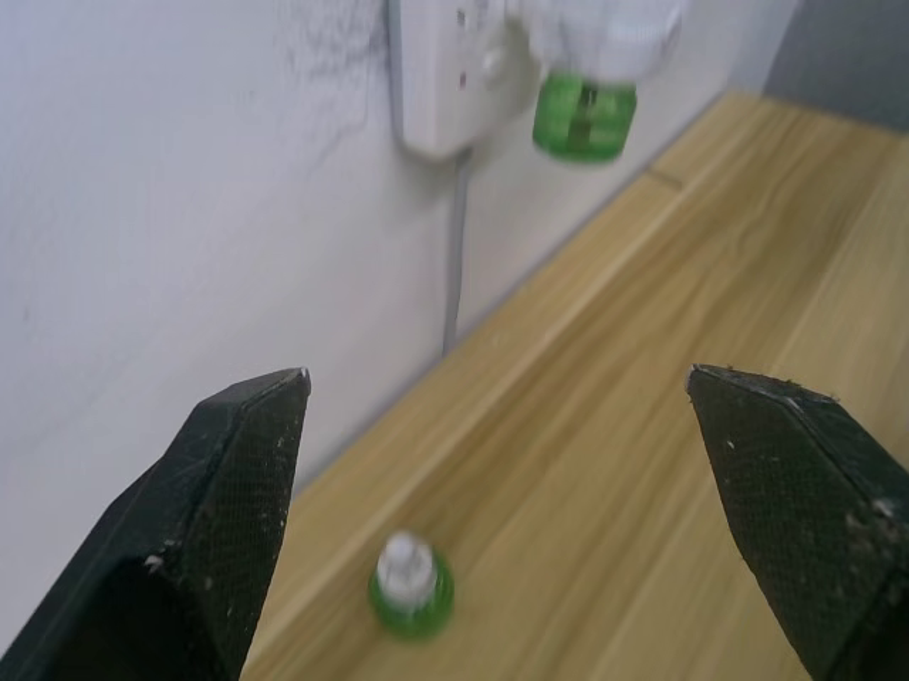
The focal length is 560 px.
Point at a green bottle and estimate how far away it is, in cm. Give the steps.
Location: (583, 126)
Edges: (537, 112), (630, 127)
Apparent span = √((630 - 537)² + (127 - 112)²) = 94 px
Actual span ≈ 4.3 cm
Depth = focal length · actual span / apparent span = 560 · 4.3 / 94 = 25.6 cm
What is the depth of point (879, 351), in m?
0.402
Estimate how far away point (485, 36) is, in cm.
23.6
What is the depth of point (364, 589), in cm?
32.4
